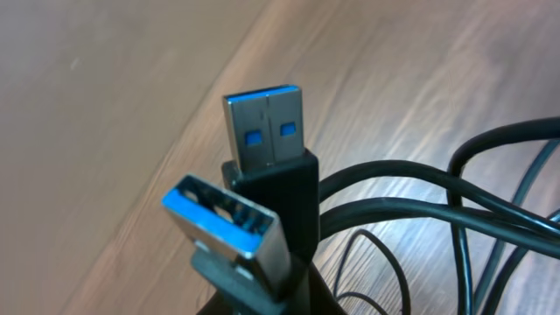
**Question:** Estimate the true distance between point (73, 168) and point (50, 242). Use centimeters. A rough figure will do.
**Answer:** 15 centimeters

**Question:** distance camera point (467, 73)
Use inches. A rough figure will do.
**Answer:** 14 inches

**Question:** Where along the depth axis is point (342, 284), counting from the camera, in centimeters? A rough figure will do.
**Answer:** 35 centimeters

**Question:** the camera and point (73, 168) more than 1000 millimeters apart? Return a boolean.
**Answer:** False

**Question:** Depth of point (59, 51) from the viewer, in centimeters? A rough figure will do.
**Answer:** 39 centimeters

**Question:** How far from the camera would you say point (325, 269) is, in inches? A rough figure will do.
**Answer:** 14 inches

